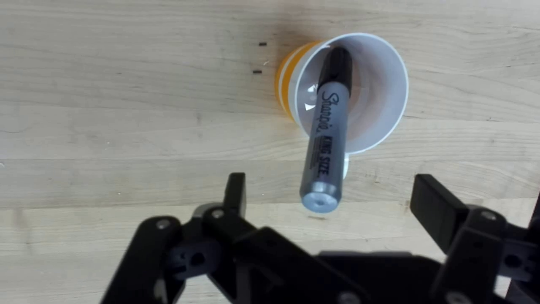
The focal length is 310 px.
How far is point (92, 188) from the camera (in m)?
0.255
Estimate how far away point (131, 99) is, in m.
0.241
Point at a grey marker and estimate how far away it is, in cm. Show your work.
Pixel: (325, 156)
Endpoints: (311, 128), (346, 131)
Apparent size = √((346 - 311)² + (131 - 128)²) = 35 px
Real size ≈ 1.9 cm
Depth = focal length × real size / apparent size = 310 × 1.9 / 35 = 16.8 cm
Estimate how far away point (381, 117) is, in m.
0.207
